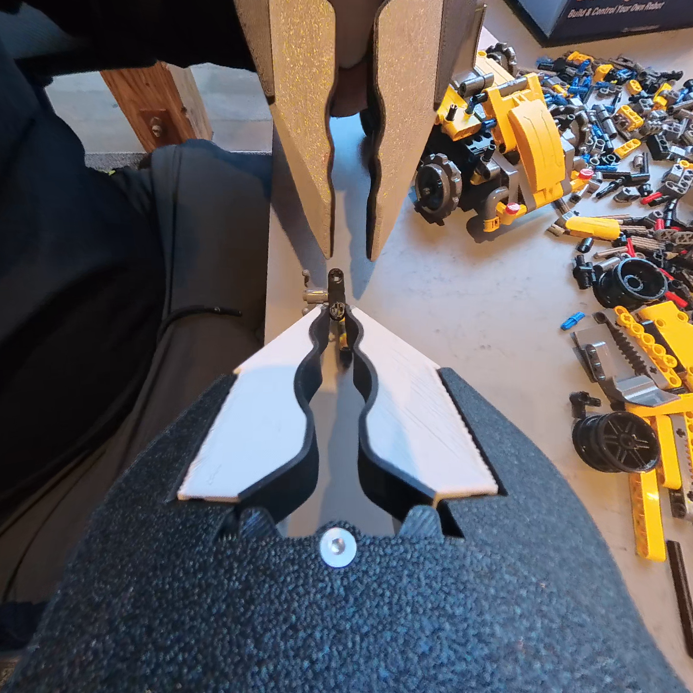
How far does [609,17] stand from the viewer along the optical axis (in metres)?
0.30

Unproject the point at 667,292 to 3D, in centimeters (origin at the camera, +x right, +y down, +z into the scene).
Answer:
(21.4, -3.6, 21.9)

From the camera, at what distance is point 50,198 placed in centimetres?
19.4

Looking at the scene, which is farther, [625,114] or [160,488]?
[625,114]

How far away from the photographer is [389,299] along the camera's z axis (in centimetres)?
20.9

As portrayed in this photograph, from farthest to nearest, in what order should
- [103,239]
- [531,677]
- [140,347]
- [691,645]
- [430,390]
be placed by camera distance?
1. [140,347]
2. [103,239]
3. [691,645]
4. [430,390]
5. [531,677]

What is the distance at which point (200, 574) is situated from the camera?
48 millimetres

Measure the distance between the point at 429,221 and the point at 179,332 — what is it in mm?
228

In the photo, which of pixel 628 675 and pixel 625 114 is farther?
pixel 625 114

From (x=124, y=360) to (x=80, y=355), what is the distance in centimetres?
3.3

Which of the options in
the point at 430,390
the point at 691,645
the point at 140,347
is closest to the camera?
the point at 430,390

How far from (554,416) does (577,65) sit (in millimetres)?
335

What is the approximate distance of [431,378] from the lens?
0.10 meters

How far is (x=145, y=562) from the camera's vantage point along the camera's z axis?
5.3 cm

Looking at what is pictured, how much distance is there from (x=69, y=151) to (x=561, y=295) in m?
0.36

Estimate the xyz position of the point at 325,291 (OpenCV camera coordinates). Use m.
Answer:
(-0.011, -0.026, 0.151)

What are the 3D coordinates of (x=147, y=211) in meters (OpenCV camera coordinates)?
(-0.207, -0.140, 0.325)

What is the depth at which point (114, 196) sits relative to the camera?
263mm

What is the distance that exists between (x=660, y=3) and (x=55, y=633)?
56.4 cm

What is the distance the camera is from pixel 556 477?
0.07m

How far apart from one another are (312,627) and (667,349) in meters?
0.26

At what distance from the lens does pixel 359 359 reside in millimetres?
104

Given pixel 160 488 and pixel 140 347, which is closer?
pixel 160 488
